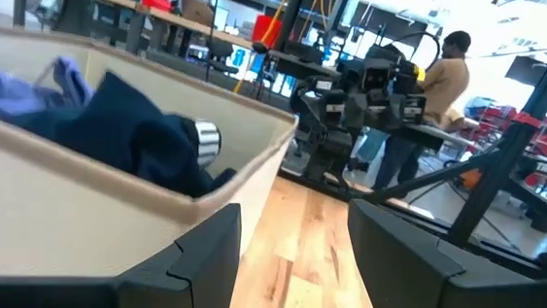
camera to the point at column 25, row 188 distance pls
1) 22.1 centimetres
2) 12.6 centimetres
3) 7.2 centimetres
2) 12.6 centimetres
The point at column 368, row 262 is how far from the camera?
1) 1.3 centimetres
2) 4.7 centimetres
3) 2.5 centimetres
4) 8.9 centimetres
4) 8.9 centimetres
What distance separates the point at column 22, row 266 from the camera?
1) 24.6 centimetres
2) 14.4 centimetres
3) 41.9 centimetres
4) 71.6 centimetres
2) 14.4 centimetres
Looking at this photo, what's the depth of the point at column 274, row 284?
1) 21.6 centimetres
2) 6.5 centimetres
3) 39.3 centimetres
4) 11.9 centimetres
3) 39.3 centimetres
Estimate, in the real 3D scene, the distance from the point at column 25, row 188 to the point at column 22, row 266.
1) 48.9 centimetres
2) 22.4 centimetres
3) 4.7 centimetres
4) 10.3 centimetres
3) 4.7 centimetres
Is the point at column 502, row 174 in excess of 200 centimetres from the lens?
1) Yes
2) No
2) No
